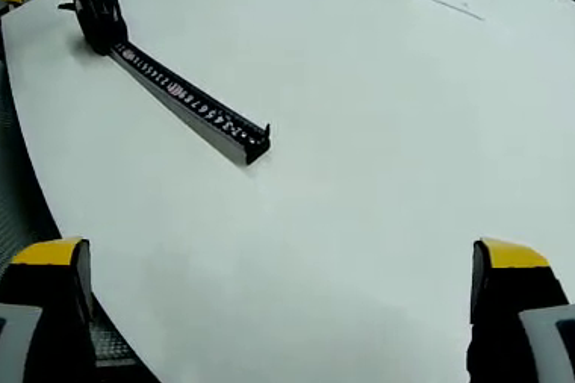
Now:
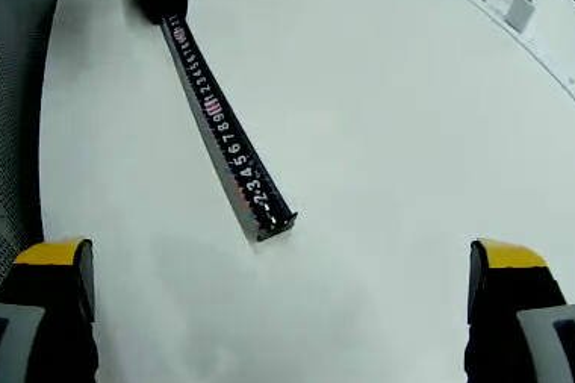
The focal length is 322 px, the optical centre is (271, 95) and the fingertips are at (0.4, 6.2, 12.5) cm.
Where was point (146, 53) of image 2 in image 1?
[102, 79]
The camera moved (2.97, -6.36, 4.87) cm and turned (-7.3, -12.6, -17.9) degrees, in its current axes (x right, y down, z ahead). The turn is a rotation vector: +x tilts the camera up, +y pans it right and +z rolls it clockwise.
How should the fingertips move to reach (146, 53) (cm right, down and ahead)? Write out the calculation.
Same point in image 1: (102, 79)
Lens distortion: too large to triangulate
Depth by eye: about 28.4 cm
Right of the camera: about -11.7 cm
Down from the camera: about -3.9 cm
Offset = (right, down, depth) - fingertips = (-11.7, -3.9, 28.4) - (0.4, 6.2, 12.5) = (-12.1, -10.1, 15.9) cm
Between the fingers? no
